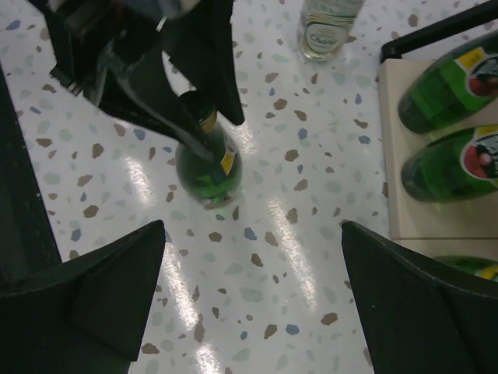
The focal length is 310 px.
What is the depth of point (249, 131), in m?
0.398
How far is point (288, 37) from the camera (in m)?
0.423
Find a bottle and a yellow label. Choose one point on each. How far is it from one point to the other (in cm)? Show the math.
Bottle: pixel (459, 85), depth: about 28.3 cm
Yellow label: pixel (472, 58), depth: about 26.5 cm
Difference across the image: about 1.8 cm
Depth difference = 28.3 - 26.5 = 1.8 cm
Straight-line distance = sqrt(difference across the image^2 + depth difference^2) = sqrt(1.8^2 + 1.8^2) = 2.5 cm
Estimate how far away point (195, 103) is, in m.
0.199
